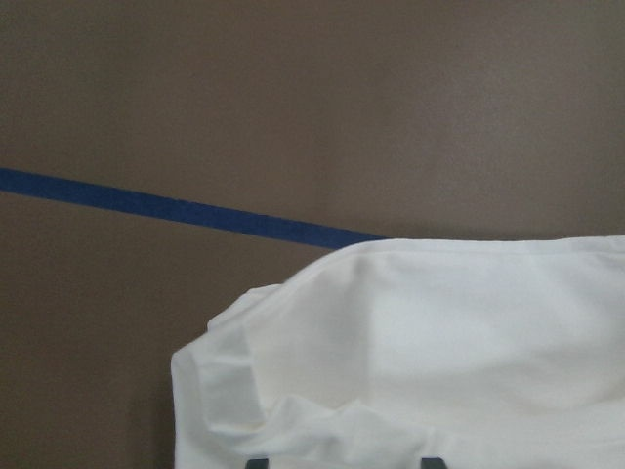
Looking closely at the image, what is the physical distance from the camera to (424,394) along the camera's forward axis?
19.4cm

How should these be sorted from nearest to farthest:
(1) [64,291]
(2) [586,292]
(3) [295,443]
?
(3) [295,443]
(1) [64,291]
(2) [586,292]

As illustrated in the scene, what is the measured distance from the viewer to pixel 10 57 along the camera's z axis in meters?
0.208

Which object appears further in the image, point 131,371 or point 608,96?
point 608,96

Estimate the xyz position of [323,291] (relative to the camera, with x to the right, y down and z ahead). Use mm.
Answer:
(5, 23, 193)

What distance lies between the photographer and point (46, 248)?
0.636ft

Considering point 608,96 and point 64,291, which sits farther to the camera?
point 608,96

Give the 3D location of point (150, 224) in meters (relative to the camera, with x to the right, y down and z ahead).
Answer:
(-0.071, -0.006, 0.200)

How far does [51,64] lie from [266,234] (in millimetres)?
128

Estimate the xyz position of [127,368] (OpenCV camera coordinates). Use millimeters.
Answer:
(-77, 54, 188)

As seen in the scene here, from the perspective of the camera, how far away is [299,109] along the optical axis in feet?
0.718

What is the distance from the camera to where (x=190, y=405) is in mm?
172

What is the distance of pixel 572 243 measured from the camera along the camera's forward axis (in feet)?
0.706

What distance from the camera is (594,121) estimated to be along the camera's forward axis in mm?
236

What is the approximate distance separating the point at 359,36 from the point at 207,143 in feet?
0.309

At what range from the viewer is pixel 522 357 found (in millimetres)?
202

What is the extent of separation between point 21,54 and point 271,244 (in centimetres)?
14.6

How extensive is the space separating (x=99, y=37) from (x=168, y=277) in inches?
4.73

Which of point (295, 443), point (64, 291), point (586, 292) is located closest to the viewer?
point (295, 443)

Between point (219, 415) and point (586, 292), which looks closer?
point (219, 415)

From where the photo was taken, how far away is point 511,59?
0.237 m

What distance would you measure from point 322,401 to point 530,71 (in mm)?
195

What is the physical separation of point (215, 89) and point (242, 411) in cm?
14.5
